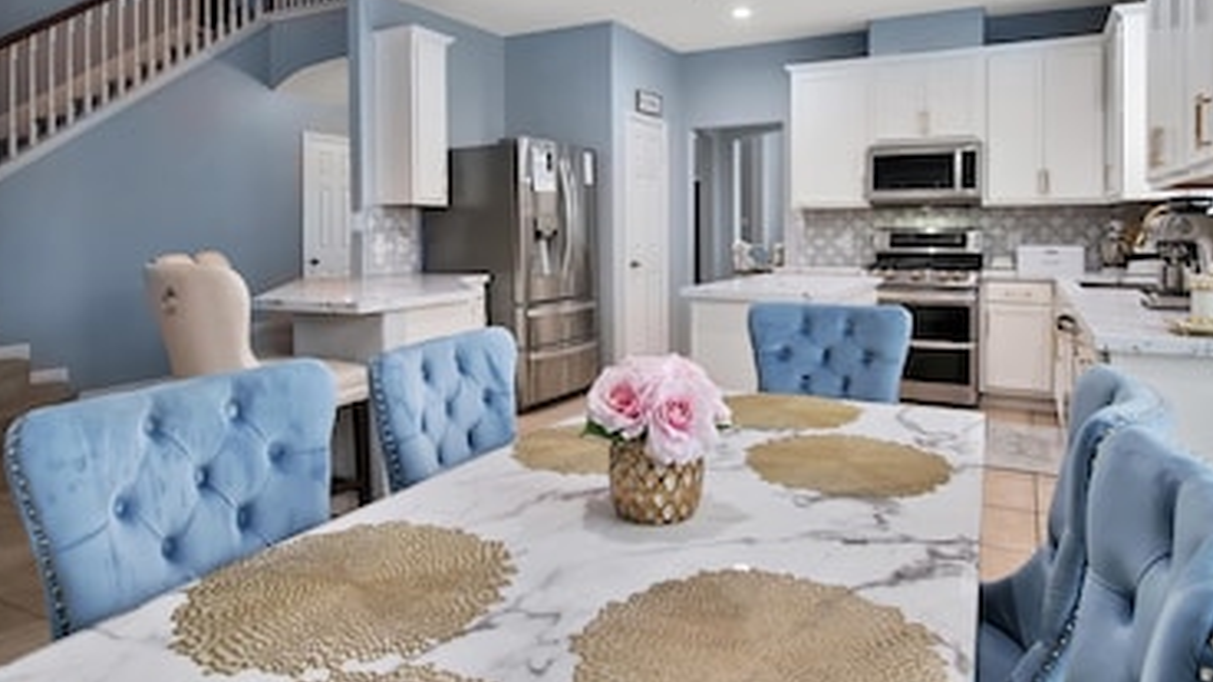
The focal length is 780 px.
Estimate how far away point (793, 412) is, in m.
1.881
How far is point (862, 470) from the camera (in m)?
1.477
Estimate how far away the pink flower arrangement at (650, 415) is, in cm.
114.6
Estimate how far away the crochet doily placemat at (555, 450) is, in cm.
157.2
